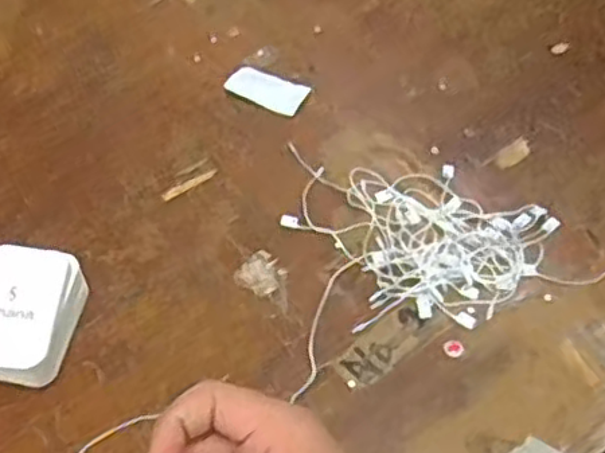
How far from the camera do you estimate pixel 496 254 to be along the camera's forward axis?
0.468 m

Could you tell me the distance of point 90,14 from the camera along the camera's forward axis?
589 mm

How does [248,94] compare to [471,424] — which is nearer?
[471,424]

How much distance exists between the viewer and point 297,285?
46.0 cm

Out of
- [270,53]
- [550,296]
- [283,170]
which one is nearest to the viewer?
[550,296]

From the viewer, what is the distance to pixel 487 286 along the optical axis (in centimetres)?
45.7

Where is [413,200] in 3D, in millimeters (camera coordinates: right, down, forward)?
(68, -15, 493)

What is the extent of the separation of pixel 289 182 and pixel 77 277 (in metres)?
0.147

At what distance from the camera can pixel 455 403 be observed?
42.1 cm

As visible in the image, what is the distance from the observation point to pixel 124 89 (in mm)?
545

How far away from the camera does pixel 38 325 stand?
408 mm

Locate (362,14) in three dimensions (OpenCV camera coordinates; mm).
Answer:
(43, -155, 593)

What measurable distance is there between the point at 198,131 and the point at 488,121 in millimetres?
190

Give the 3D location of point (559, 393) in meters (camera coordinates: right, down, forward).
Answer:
(0.137, 0.089, 0.429)

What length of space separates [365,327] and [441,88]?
0.628 ft

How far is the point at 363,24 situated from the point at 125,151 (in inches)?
7.84

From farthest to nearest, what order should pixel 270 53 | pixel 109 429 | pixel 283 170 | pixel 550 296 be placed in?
pixel 270 53
pixel 283 170
pixel 550 296
pixel 109 429

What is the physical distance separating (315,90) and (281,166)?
70 mm

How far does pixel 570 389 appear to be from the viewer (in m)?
0.429

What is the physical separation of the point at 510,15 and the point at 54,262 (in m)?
0.372

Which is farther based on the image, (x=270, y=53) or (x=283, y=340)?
(x=270, y=53)

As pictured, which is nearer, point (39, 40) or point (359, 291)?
point (359, 291)

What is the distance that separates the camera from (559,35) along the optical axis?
23.00 inches
